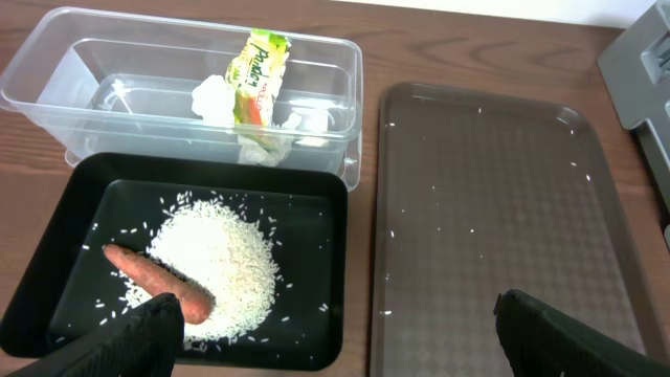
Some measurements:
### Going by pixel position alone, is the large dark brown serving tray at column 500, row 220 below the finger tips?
No.

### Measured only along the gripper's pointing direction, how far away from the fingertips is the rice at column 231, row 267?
About 20cm, forward only.

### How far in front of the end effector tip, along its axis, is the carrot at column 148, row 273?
Something like 17cm.

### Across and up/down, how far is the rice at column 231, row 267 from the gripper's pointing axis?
To center the rice at column 231, row 267 on the tool axis, the gripper moves 11cm left and 15cm down.

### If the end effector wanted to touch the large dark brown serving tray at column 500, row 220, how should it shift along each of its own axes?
The fingertips will meet the large dark brown serving tray at column 500, row 220 after a gripper-frame move of 19cm right, 14cm down and 27cm forward.

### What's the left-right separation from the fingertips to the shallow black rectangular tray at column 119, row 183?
My estimate is 24cm left.

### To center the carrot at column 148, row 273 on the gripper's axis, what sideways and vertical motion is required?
To center the carrot at column 148, row 273 on the tool axis, the gripper moves 17cm left and 13cm down.

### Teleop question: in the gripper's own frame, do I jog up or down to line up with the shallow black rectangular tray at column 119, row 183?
To aim directly at the shallow black rectangular tray at column 119, row 183, the end effector must shift, in its own frame, down.

